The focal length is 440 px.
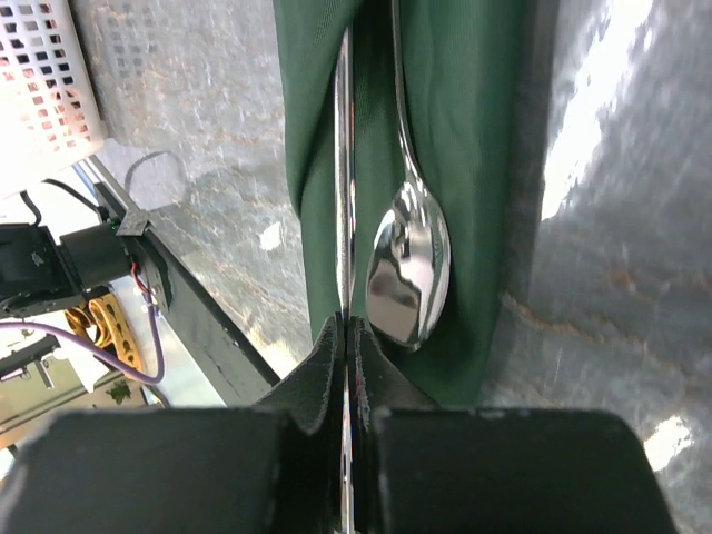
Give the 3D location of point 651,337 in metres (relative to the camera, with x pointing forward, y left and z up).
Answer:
(0.098, -0.068, -0.016)

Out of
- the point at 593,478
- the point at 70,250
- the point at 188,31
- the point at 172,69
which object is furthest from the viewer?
the point at 70,250

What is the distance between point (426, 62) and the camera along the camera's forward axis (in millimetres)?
105

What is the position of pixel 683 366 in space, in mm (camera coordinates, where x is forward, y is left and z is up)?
(95, -73, -22)

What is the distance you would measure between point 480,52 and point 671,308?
0.225ft

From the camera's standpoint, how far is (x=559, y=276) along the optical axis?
110 mm

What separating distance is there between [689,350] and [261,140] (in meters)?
0.173

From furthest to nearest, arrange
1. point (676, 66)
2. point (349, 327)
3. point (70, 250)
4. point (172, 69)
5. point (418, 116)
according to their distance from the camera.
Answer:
1. point (70, 250)
2. point (172, 69)
3. point (349, 327)
4. point (418, 116)
5. point (676, 66)

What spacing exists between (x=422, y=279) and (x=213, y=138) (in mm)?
165

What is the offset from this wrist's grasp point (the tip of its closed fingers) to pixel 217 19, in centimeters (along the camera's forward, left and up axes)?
(4.0, 5.8, 13.0)

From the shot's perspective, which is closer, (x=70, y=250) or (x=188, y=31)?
(x=188, y=31)

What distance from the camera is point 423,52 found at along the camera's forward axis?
10.5 centimetres

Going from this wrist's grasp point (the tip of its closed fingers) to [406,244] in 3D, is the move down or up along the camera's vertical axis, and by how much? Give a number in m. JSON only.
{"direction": "up", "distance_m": 0.028}

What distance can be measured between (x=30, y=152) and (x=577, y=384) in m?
0.434

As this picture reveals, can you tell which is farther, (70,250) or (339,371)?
(70,250)

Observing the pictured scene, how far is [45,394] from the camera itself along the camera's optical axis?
456.5 cm

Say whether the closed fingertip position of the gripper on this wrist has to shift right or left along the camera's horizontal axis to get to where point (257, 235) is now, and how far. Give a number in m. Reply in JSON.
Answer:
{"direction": "left", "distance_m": 0.051}

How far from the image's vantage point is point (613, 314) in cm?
10.3

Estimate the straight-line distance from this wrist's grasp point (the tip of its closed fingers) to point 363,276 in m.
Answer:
0.019

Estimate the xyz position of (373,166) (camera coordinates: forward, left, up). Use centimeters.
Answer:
(13.4, -0.6, 3.1)

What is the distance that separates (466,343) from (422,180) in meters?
0.049

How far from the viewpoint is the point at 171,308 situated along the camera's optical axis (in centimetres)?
45.4

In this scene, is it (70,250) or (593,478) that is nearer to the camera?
(593,478)

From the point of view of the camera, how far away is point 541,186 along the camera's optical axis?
105mm

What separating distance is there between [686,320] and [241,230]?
21.3cm

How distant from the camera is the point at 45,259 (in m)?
0.417

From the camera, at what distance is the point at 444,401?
0.457ft
